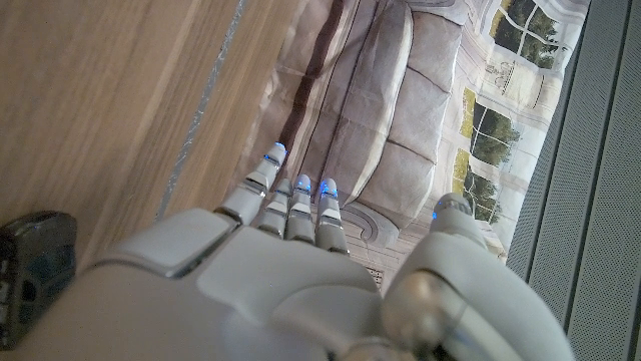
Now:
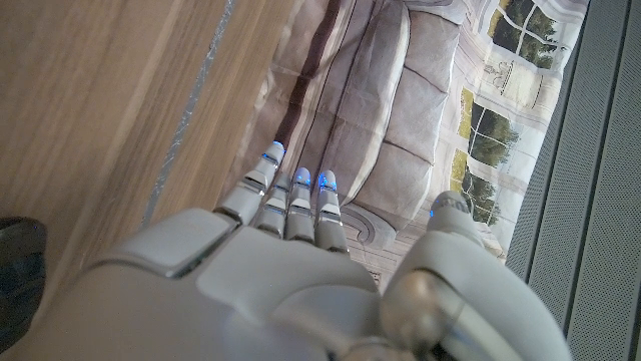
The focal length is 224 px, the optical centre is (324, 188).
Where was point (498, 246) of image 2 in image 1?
[499, 244]
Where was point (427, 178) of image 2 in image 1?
[429, 177]
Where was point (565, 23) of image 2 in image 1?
[566, 24]
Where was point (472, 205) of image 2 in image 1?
[474, 203]
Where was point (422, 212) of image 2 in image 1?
[425, 210]
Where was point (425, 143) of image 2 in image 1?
[428, 143]
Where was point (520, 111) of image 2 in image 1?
[521, 111]
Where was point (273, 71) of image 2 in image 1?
[278, 71]
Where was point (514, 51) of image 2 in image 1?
[515, 51]
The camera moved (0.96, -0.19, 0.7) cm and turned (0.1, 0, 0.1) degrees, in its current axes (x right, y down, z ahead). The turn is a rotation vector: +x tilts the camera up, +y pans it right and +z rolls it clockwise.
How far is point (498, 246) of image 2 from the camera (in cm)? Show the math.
Same point in image 1: (499, 244)
Lens distortion: small
Corrected for the turn = (499, 244) rotated by (-0.1, 0, -0.1) degrees = (499, 244)
Disparity in y = 244 - 246 = -2 px, too small to triangulate
Depth by eye: about 64.4 cm
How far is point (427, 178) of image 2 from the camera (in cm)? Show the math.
Same point in image 1: (429, 177)
Lens distortion: small
Corrected for the turn = (429, 177) rotated by (-0.1, 0, -0.1) degrees = (429, 177)
Disparity in x = 429 - 427 = 2 px, too small to triangulate
Depth by eye: about 53.4 cm
